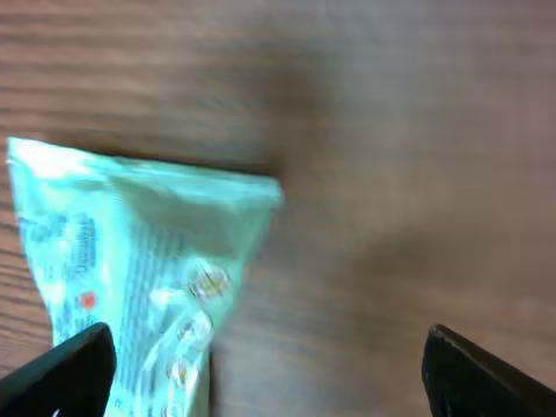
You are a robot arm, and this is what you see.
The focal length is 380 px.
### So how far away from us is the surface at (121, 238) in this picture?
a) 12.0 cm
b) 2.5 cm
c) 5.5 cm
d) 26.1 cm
a

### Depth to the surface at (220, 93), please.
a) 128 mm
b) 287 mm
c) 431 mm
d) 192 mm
a

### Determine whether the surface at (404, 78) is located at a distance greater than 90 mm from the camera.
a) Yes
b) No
a

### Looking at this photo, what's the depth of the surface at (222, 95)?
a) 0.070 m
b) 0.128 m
b

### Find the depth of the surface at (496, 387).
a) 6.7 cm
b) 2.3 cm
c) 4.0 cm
a

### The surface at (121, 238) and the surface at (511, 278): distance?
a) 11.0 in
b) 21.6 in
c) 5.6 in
c

